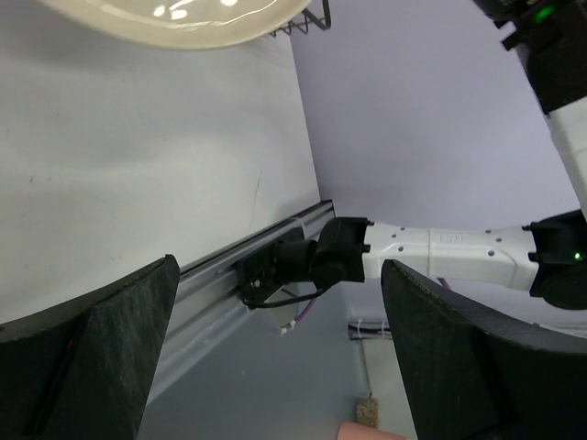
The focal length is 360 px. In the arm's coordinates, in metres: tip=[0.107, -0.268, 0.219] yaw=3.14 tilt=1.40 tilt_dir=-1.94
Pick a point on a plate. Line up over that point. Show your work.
Plate: at (163, 23)
Going straight down, the gripper lands at: (3, 284)
Error right in the picture ≈ -0.035 m, after correcting for the viewing angle (in raw pixels, the point is right of the landing spot)
Error up in the picture ≈ 0.114 m
Picture right, in the arm's axes = (cos(yaw), sin(yaw)) = (cos(3.14), sin(3.14)) = (-1.000, 0.002)
Picture up, in the arm's axes = (-sin(yaw), cos(yaw)) = (-0.002, -1.000)
Move = error right * picture right + error up * picture up = -0.035 * (-1.000, 0.002) + 0.114 * (-0.002, -1.000) = (0.035, -0.114) m
Target = tip + move = (0.107, -0.268) + (0.035, -0.114) = (0.142, -0.382) m
Distance to move = sqrt(0.035^2 + (-0.114)^2) = 0.119 m
Already lined up (within 0.02 m)? 0.119 >= 0.02, so no
